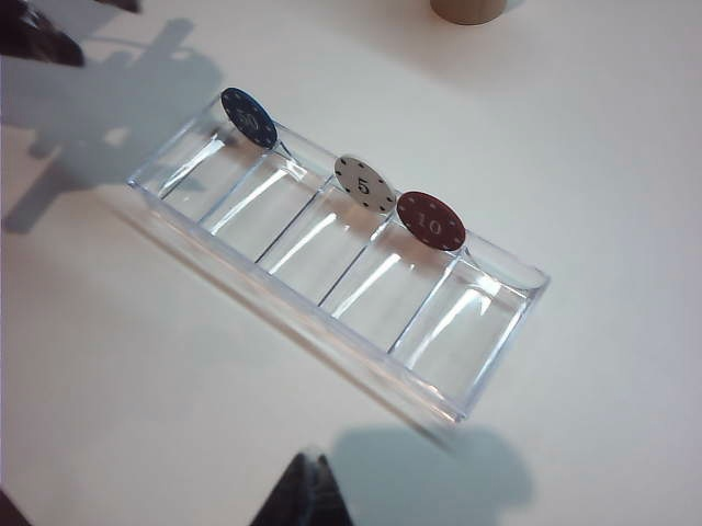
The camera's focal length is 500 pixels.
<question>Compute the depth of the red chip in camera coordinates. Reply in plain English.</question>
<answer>Seen from the camera, the red chip lies at a depth of 24.4 cm.</answer>
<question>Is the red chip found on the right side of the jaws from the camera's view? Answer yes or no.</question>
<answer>Yes.</answer>
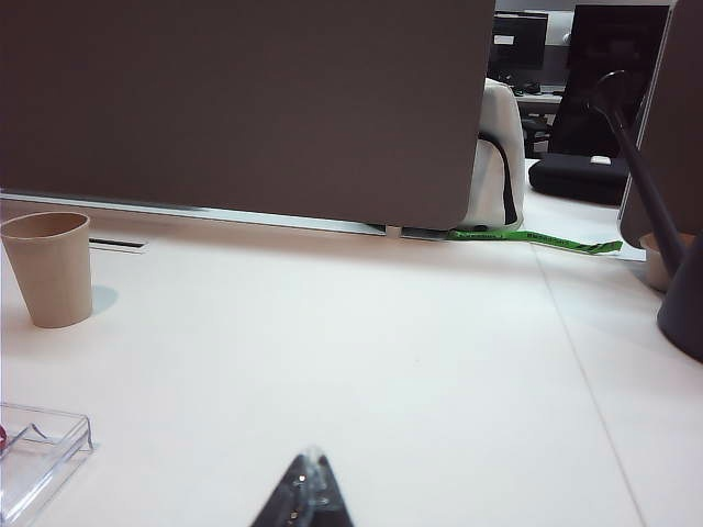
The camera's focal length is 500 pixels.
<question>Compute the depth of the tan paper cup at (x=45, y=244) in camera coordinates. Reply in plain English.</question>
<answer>Seen from the camera, the tan paper cup at (x=45, y=244) lies at a depth of 44.1 cm.</answer>
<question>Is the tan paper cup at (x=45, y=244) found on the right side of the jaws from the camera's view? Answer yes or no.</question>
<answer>No.</answer>
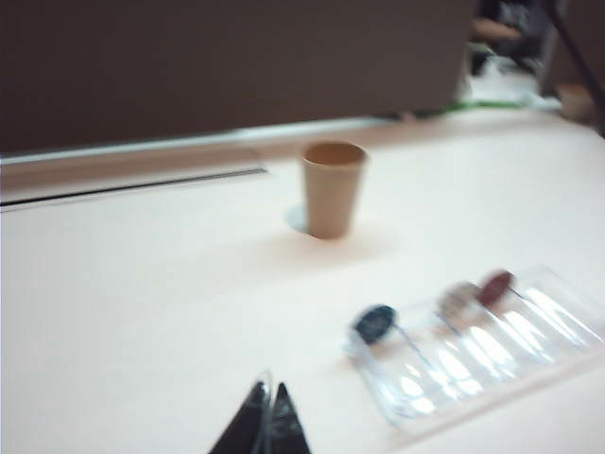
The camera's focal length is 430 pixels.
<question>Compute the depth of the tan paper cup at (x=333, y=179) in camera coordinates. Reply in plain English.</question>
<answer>Seen from the camera, the tan paper cup at (x=333, y=179) lies at a depth of 42.1 cm.</answer>
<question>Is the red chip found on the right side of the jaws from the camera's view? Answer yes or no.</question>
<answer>Yes.</answer>
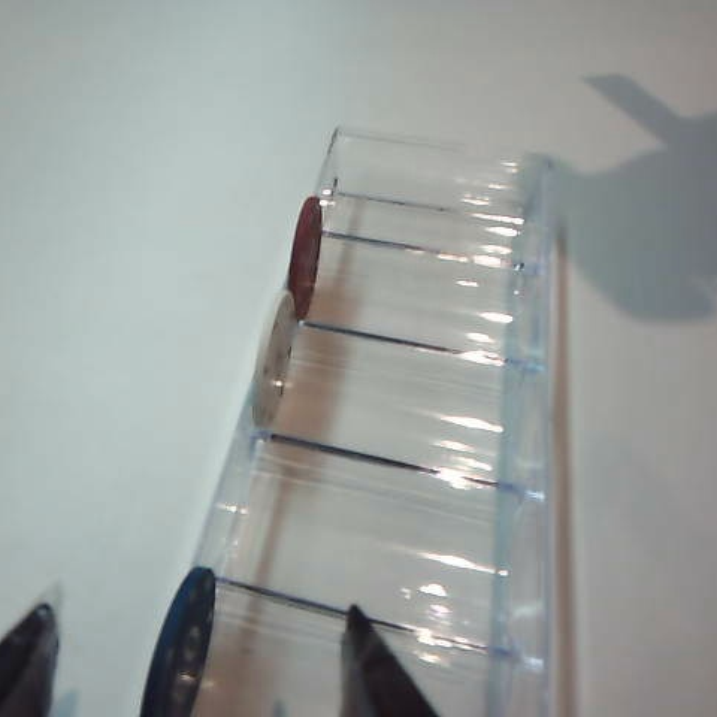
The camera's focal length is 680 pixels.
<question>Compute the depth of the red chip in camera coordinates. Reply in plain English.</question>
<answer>Seen from the camera, the red chip lies at a depth of 19.9 cm.</answer>
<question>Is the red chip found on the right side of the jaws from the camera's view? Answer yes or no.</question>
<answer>Yes.</answer>
